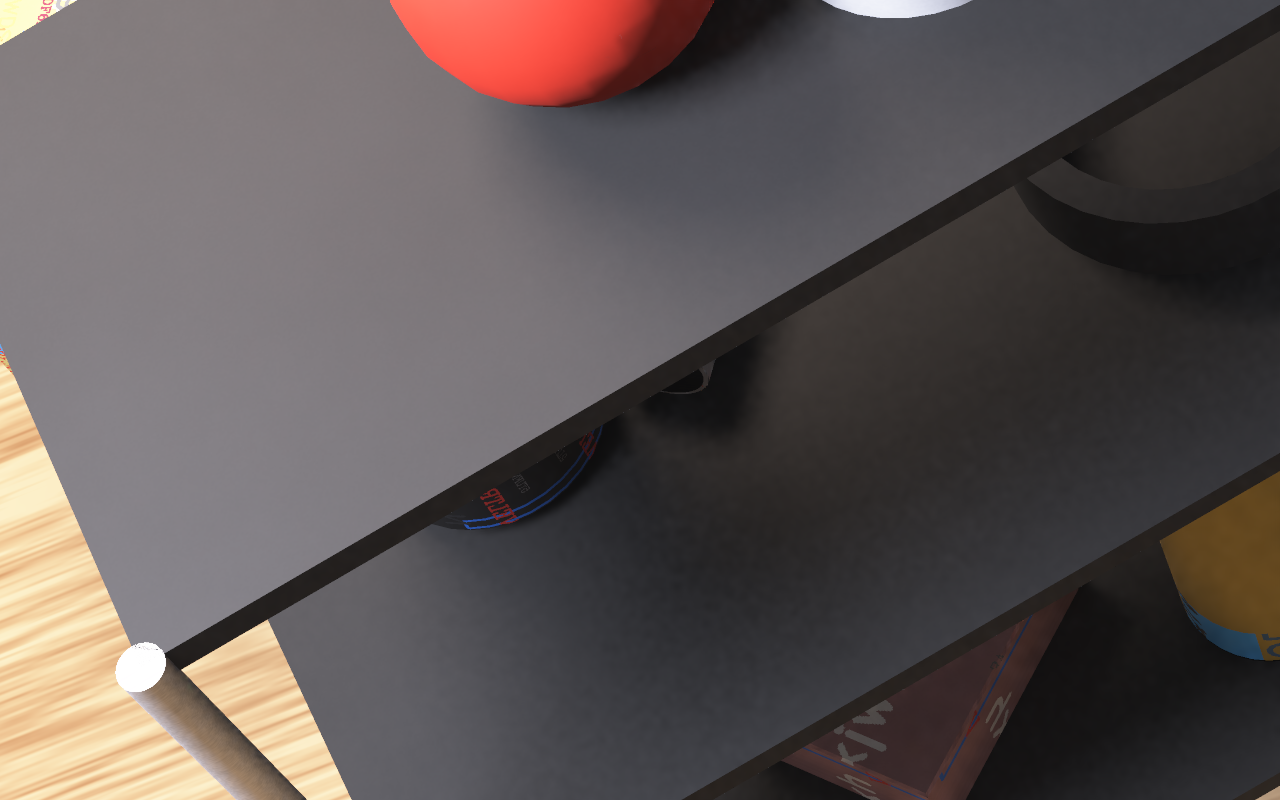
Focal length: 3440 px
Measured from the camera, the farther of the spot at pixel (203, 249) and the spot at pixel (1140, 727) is the spot at pixel (1140, 727).
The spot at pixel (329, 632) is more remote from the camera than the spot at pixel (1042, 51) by 18 cm.
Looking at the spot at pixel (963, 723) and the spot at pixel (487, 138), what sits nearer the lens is the spot at pixel (487, 138).
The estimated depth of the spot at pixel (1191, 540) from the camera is 89 cm.
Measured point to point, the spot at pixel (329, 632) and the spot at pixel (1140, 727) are 24 cm apart.
